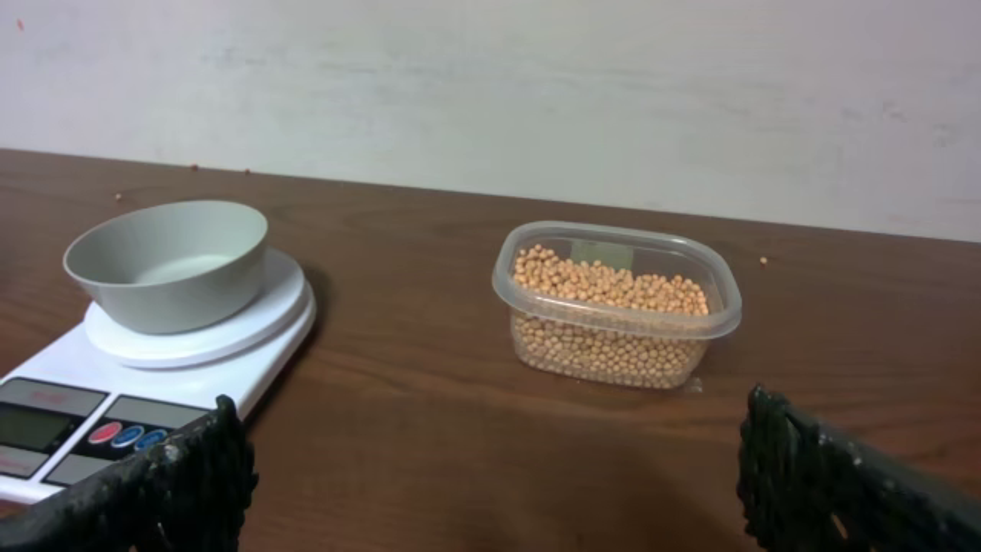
Please report the left/right offset of the bowl at (164, 262) from the gripper.
left 24.2 cm
Would the white scale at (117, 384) remain out ahead of the end effector after it moves 7.8 cm forward? Return a boolean.
true
Does reaching the white scale mean moving the hand left or right?
left
What's the remaining forward stroke to the bowl at (164, 262)?
26.6 cm
